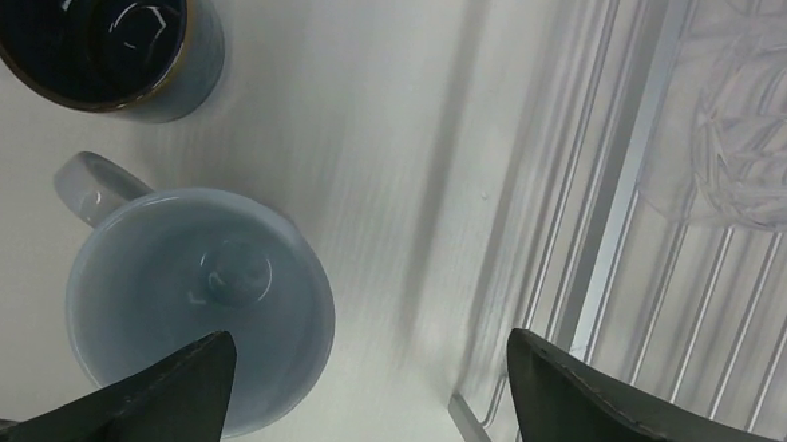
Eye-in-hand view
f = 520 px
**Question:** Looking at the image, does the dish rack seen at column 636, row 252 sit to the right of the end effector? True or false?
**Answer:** true

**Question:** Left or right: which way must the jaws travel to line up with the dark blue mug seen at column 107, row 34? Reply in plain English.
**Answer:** Relative to my fingers, the dark blue mug seen at column 107, row 34 is on my left.

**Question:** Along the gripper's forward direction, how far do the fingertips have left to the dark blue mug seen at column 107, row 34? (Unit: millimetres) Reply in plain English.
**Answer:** Along the gripper's pointing direction, the dark blue mug seen at column 107, row 34 lies ahead of the fingertips by 144 mm.

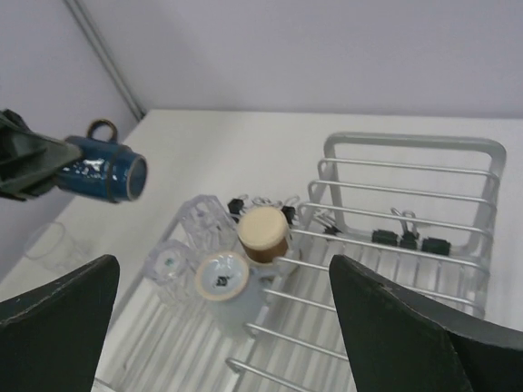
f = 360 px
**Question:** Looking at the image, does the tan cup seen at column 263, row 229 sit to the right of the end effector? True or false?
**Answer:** true

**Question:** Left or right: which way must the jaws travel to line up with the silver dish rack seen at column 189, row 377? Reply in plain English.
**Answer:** Relative to my fingers, the silver dish rack seen at column 189, row 377 is on my left.

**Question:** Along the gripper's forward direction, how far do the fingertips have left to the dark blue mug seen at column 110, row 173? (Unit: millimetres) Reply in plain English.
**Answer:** Along the gripper's pointing direction, the dark blue mug seen at column 110, row 173 lies ahead of the fingertips by 177 mm.

